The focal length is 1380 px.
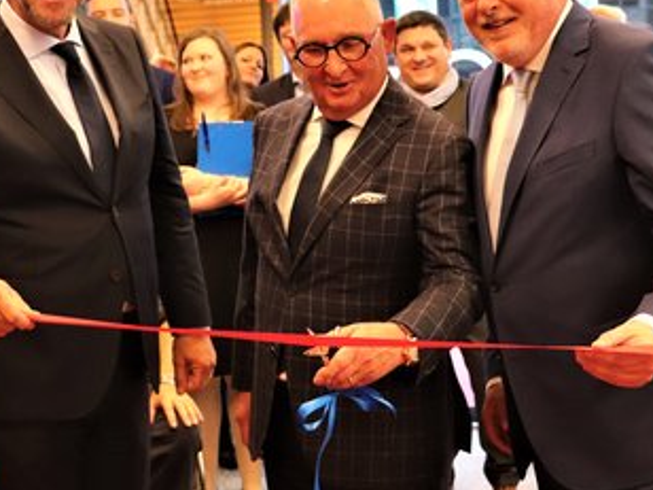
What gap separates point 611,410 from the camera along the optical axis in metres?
2.44

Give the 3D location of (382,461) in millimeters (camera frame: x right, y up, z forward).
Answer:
(104, -403, 2609)

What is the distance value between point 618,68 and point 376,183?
510 millimetres

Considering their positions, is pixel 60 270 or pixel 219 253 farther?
pixel 219 253

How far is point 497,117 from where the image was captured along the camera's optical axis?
265 centimetres

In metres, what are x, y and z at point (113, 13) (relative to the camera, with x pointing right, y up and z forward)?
(-0.90, 0.98, 5.75)

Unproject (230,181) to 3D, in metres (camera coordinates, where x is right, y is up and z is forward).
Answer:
(-0.35, 0.23, 5.00)

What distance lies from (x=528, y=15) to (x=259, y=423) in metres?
0.96

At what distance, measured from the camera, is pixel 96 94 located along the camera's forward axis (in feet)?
8.76

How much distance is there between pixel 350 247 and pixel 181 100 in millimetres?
2756

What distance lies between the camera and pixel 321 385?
253 cm

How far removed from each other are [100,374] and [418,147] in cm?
74

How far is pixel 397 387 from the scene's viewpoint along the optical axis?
2641 millimetres

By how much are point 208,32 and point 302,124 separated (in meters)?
2.53

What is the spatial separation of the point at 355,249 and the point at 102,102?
573 millimetres

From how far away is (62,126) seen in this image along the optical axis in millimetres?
2552

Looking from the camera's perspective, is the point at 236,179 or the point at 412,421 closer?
the point at 412,421

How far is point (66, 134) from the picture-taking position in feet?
8.37

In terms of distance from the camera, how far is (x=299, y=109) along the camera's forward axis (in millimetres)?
2896

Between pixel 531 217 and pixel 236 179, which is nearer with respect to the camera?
pixel 531 217

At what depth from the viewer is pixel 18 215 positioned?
100 inches
